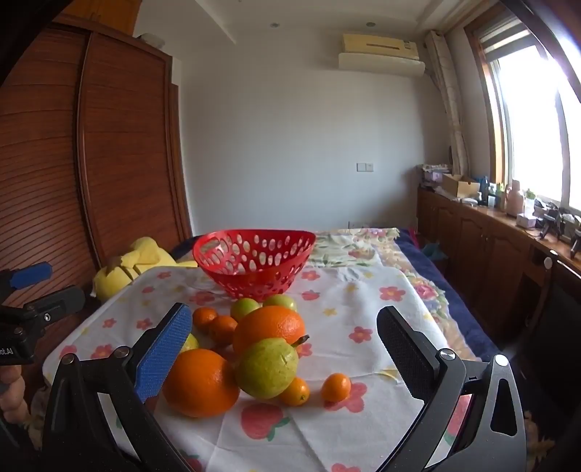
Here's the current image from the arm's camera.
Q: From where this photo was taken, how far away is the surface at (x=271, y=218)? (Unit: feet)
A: roughly 7.7 feet
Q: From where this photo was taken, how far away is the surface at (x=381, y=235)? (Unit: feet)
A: roughly 4.6 feet
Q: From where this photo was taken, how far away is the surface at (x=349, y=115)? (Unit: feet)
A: roughly 6.1 feet
